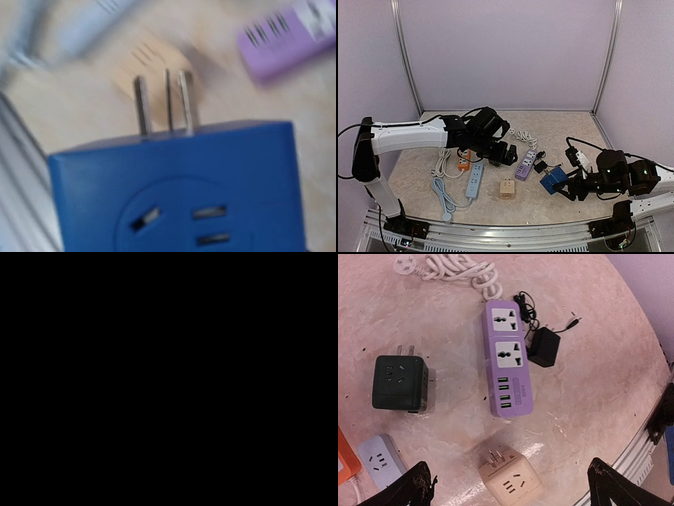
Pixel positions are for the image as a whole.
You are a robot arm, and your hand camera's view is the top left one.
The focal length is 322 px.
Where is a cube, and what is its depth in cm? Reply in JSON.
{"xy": [177, 189], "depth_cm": 6.7}
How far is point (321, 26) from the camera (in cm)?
26.7
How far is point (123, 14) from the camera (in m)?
0.37
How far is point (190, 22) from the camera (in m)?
0.35
